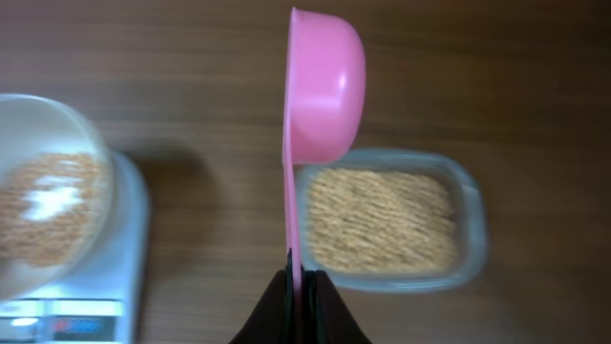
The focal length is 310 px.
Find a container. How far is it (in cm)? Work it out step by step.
Position in the image: (410, 161)
Endpoints: (391, 149), (391, 291)
Size in the image = 291 - 149 = 142 px
Real size ≈ 12.1 cm
Distance from the camera = focal length × real size / size in the image = 310 × 12.1 / 142 = 26.4 cm
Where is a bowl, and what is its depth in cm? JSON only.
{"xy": [43, 125], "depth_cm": 28.2}
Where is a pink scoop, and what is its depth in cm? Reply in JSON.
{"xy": [326, 63], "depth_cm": 11.4}
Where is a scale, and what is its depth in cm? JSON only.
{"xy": [81, 310], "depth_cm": 29.1}
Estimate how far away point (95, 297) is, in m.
0.292
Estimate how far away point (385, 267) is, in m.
0.282
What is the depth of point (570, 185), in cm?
34.9
